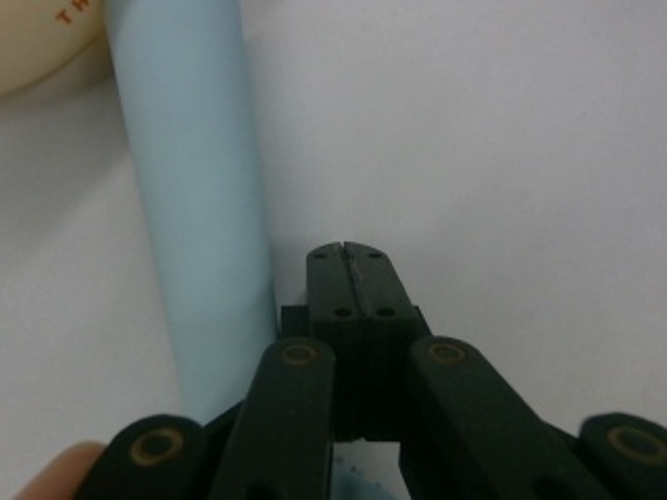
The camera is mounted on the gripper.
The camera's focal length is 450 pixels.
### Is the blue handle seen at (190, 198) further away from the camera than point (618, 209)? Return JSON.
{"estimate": false}

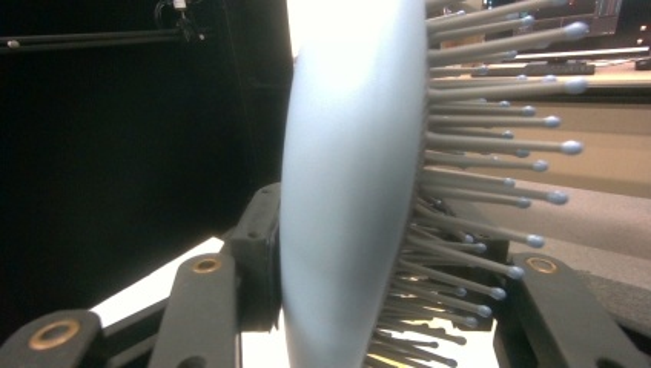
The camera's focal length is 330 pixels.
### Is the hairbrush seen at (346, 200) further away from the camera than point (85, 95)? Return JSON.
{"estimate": false}

